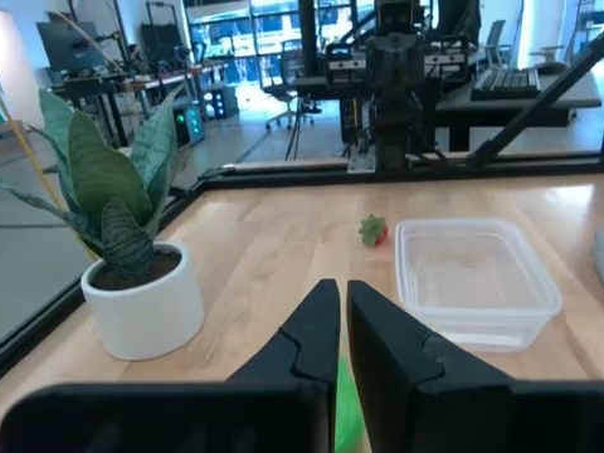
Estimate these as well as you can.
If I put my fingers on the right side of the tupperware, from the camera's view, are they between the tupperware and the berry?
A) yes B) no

B

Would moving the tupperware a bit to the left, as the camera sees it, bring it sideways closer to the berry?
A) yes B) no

A

